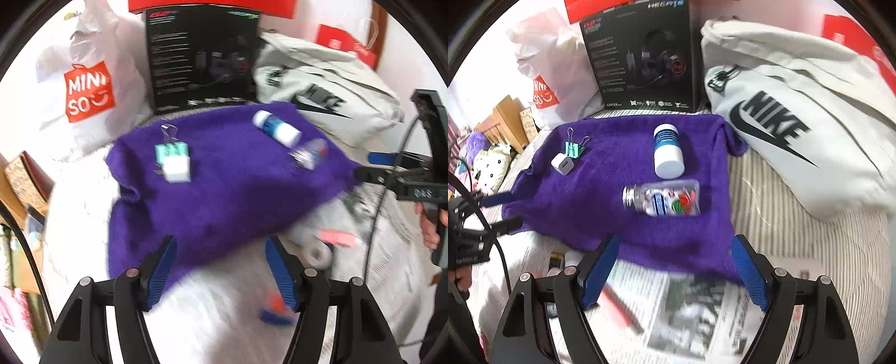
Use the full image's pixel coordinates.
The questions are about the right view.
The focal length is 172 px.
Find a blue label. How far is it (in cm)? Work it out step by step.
Location: (666, 137)
Opposite edges: (654, 141), (677, 138)
Size in the image = √((677 - 654)² + (141 - 138)²) = 23 px
Actual size ≈ 3.1 cm
Depth = focal length × actual size / size in the image = 172 × 3.1 / 23 = 23.2 cm
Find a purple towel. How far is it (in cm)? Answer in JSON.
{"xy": [604, 196], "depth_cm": 21.4}
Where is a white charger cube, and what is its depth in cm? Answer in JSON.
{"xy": [562, 164], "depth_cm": 23.1}
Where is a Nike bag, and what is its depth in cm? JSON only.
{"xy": [798, 134], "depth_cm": 14.5}
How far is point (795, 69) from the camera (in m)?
0.13
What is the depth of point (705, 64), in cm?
23.4
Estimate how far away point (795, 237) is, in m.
0.17
